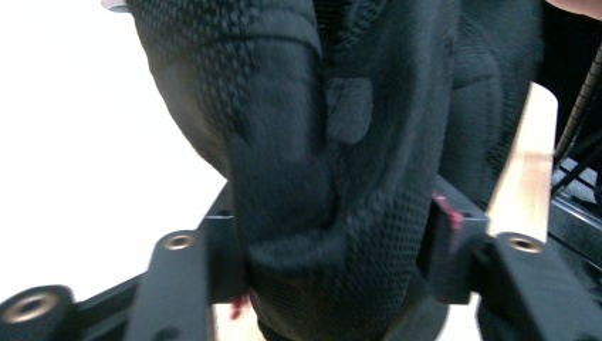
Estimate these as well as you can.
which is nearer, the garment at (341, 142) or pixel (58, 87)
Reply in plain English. Going with the garment at (341, 142).
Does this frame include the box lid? nope
